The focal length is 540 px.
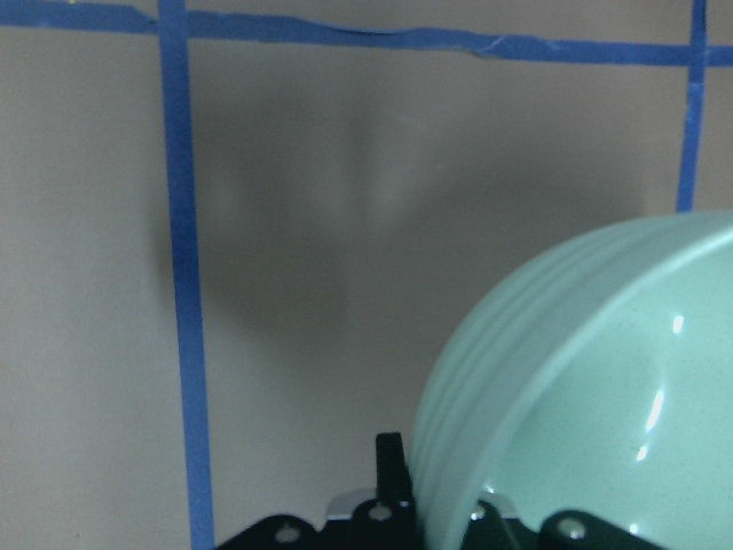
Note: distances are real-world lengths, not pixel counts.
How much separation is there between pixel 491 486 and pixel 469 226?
0.103 meters

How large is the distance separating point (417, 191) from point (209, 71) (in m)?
0.091

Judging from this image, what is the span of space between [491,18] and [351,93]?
0.213ft

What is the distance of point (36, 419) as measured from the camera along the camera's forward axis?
20.3cm

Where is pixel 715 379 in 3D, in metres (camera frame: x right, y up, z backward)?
(0.122, -0.038, -0.193)

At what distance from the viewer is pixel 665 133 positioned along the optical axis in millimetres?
241

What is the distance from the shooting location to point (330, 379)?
0.226 metres

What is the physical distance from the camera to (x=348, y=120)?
208 mm

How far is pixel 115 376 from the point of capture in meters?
0.207

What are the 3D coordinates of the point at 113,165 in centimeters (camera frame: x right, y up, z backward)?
(-9.4, 3.9, -19.2)

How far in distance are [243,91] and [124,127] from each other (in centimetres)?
4.4

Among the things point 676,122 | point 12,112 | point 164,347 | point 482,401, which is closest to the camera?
point 482,401

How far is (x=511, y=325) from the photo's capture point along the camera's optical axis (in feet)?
0.420

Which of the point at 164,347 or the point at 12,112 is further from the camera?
the point at 164,347

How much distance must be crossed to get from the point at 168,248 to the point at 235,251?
0.024 metres

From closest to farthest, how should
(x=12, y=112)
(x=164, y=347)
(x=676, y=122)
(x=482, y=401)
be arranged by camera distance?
1. (x=482, y=401)
2. (x=12, y=112)
3. (x=164, y=347)
4. (x=676, y=122)

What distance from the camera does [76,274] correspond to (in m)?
0.197

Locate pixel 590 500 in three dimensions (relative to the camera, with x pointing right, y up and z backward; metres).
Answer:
(0.078, -0.083, -0.196)

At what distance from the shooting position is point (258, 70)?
19.7cm

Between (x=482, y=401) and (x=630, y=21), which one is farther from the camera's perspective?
(x=630, y=21)

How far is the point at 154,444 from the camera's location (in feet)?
0.708

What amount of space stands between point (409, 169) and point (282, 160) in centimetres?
5.1
